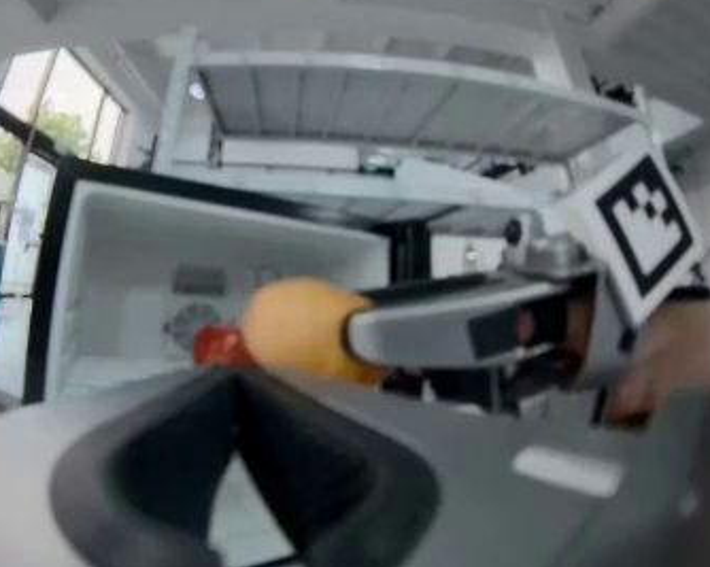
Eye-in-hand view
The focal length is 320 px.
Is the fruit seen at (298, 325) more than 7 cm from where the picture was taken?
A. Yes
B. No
A. Yes
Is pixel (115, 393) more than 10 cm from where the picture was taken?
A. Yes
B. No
B. No
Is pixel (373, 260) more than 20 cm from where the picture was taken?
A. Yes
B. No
A. Yes
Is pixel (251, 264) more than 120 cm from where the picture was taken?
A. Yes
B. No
B. No
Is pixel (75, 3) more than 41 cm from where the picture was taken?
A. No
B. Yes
B. Yes
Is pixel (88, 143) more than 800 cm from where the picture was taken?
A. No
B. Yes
A. No
